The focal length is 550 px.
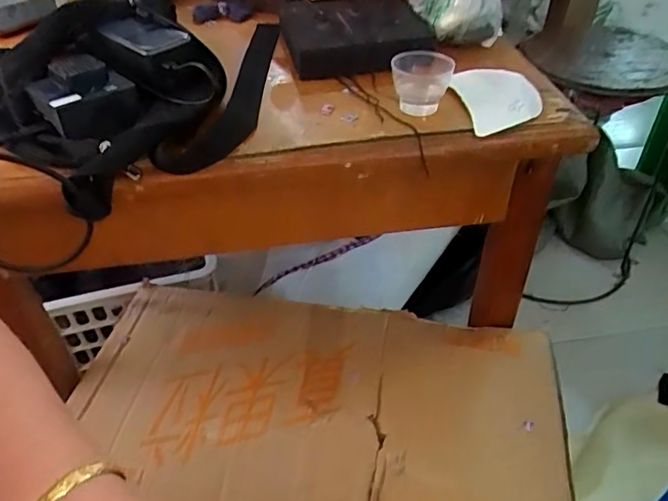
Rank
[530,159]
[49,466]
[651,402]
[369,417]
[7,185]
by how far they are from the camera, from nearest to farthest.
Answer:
[49,466]
[7,185]
[530,159]
[369,417]
[651,402]

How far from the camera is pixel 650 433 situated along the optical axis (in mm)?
894

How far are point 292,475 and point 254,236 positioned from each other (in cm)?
24.3

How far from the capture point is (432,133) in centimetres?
49.0

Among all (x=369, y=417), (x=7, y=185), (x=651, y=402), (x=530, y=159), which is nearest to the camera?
(x=7, y=185)

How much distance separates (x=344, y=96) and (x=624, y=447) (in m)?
0.757

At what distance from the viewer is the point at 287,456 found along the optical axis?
56.4 centimetres

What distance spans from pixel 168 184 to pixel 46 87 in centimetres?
16.1

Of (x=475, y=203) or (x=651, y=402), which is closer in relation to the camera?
(x=475, y=203)

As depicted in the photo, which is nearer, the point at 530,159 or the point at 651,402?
the point at 530,159

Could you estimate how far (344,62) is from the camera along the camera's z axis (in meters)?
0.573

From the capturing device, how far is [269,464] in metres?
0.560

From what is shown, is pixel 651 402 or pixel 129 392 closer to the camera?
pixel 129 392

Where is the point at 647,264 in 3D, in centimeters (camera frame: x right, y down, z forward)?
(68.5, 3.0, 120.2)

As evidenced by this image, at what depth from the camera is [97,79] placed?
481 millimetres

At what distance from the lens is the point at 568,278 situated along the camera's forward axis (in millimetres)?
1136

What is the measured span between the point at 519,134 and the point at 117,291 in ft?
1.810

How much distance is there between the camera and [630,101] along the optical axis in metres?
0.885

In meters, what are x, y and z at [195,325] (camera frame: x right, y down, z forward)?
(-0.169, 0.092, 0.673)

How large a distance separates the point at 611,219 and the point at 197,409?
3.116 feet

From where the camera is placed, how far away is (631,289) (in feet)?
3.666

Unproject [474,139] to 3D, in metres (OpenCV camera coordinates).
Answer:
(0.127, -0.100, 0.496)

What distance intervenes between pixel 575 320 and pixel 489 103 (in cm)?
68.5
